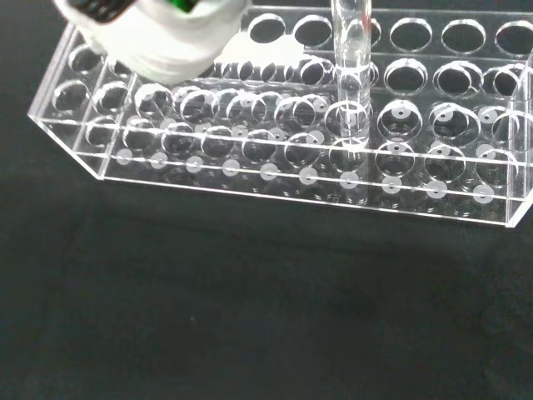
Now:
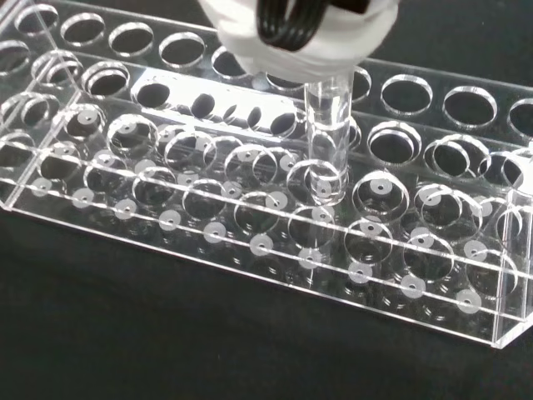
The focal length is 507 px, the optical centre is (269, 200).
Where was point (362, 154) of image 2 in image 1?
[382, 88]
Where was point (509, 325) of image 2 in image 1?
[516, 206]
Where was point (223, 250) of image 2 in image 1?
[277, 185]
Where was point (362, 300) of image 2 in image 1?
[396, 206]
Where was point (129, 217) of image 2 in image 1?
[199, 170]
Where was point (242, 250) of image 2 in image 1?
[293, 182]
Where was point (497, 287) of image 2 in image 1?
[507, 177]
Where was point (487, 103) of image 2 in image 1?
[477, 31]
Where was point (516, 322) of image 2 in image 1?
[520, 202]
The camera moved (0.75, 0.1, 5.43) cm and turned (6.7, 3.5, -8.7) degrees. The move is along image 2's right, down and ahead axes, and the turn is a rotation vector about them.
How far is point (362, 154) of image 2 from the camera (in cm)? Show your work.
Match in image 1: (382, 88)
Lens distortion: small
Without the rotation = (382, 88) rotated by (-6.7, -3.5, 8.7) degrees = (359, 165)
Disparity in y = 165 - 154 = 11 px
Pixels from centre = 165 - 200 = -35 px
Depth = (focal length · move down - pixels from centre · move ahead) / disparity = (507 · 0.1 - (-35) · 5.43) / 11 = (50.7 - (-190.05)) / 11 = 240.75 / 11 = 21.9 cm
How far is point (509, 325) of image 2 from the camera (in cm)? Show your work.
Match in image 1: (516, 206)
Lens distortion: small
Without the rotation = (516, 206) rotated by (-6.7, -3.5, 8.7) degrees = (473, 299)
Disparity in x = 473 - 509 = -36 px
Pixels from centre = 473 - 269 = 204 px
Depth = (focal length · move right - pixels from centre · move ahead) / disparity = (507 · 0.75 - 204 · 5.43) / (-36) = (380.25 - 1107.72) / (-36) = -727.47 / (-36) = 20.2 cm
